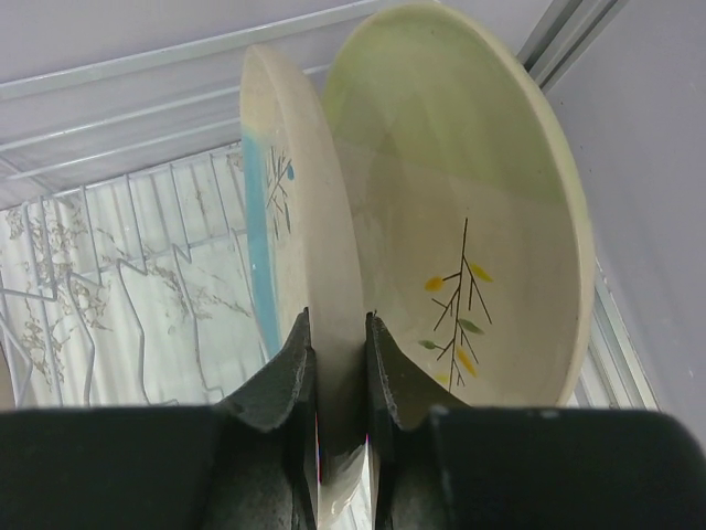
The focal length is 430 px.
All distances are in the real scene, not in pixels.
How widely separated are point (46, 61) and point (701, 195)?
37.8 cm

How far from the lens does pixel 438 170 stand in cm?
17.6

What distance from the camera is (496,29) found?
1.016 feet

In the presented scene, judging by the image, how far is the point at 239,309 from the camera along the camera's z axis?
0.316 m

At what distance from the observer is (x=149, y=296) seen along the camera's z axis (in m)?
0.314

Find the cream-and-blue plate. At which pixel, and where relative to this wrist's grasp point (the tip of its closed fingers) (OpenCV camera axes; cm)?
(295, 167), offset (-1.4, -4.8, -2.8)

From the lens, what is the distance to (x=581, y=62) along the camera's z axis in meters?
0.319

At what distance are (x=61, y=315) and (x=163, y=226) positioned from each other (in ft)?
0.313

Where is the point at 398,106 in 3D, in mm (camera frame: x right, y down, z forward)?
(20, -68, 184)

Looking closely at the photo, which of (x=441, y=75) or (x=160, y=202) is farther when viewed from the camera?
(x=160, y=202)

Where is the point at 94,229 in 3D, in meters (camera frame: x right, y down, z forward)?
(-0.192, -0.027, 0.319)

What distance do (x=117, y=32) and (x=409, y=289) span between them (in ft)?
0.628

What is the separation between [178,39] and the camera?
22.7 cm

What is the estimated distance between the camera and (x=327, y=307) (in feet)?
0.369

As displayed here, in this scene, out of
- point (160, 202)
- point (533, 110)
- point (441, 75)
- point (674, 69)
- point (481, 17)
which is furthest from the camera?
point (160, 202)

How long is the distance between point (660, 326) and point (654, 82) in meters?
0.181

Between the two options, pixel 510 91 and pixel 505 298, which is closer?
pixel 510 91

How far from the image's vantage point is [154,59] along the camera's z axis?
23.1 cm
